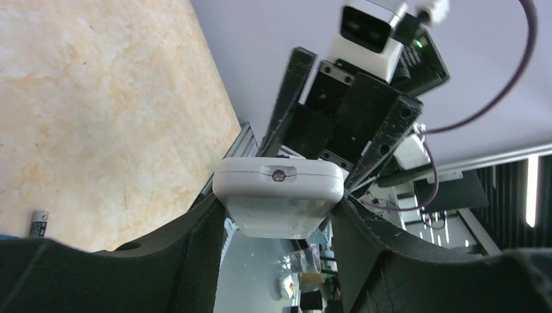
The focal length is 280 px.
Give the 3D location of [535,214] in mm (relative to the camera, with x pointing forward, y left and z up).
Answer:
(3344, -3064, -692)

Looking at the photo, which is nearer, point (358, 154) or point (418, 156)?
point (358, 154)

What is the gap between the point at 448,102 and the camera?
75.9 cm

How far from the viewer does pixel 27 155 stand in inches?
10.37

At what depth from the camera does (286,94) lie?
0.247 meters

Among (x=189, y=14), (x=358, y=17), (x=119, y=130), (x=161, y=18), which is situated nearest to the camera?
(x=358, y=17)

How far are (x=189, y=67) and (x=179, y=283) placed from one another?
604mm

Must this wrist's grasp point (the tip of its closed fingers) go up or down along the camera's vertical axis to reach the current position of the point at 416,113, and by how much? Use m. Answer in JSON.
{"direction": "up", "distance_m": 0.053}

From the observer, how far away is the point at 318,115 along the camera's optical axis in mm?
265

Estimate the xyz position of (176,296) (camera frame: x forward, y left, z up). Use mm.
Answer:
(72, 27, -36)

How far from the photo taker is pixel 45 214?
25.9 cm

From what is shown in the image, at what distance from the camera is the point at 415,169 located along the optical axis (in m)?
0.546

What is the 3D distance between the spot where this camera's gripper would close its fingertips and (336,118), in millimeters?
135

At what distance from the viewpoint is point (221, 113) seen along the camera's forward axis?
2.338ft

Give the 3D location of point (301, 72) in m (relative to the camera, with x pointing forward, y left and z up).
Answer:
(0.240, -0.017, 0.072)

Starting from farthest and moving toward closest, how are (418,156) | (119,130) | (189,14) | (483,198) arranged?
(483,198) → (189,14) → (418,156) → (119,130)

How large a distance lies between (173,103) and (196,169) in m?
0.130

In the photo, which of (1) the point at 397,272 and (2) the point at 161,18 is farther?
(2) the point at 161,18

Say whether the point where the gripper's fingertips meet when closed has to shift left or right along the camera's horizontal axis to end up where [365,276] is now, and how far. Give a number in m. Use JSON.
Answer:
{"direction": "right", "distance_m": 0.026}

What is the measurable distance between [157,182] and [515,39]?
84.9 centimetres

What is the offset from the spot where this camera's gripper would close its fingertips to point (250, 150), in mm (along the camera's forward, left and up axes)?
(696, 89, 36)

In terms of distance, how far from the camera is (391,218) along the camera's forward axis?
109.6 centimetres

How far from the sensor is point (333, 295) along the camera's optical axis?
13.688ft

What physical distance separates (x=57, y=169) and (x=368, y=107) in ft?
1.035

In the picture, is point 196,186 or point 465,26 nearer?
point 196,186

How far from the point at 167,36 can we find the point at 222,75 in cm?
26.9

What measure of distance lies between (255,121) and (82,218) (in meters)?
0.618
